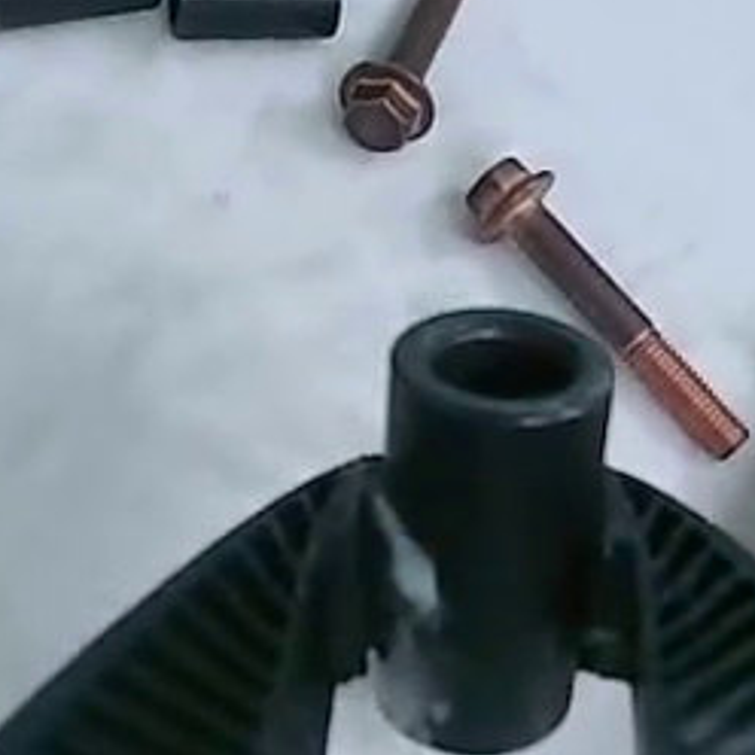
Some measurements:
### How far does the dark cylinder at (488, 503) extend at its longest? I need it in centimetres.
4.1

